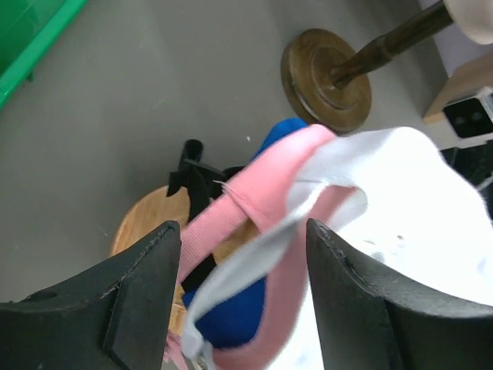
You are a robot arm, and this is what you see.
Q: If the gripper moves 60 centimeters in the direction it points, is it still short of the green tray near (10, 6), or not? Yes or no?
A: No.
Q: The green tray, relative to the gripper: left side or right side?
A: left
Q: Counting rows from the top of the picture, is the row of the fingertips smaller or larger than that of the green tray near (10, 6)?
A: Larger.
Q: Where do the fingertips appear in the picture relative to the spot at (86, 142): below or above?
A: Below.
